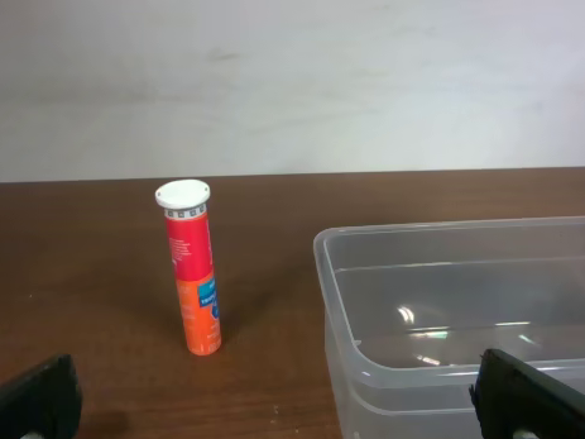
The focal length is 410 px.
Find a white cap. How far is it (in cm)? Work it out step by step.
Pixel: (181, 195)
Opposite edges: (156, 194), (209, 194)
Apparent span = 209 − 156 = 53 px
Real span ≈ 3.4 cm
Distance = focal length × real span ÷ apparent span = 410 × 3.4 ÷ 53 = 26.3 cm
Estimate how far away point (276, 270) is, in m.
0.424
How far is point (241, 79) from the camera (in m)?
0.565
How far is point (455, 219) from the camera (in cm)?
51.3
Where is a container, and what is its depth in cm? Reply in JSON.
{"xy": [445, 290], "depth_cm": 32.4}
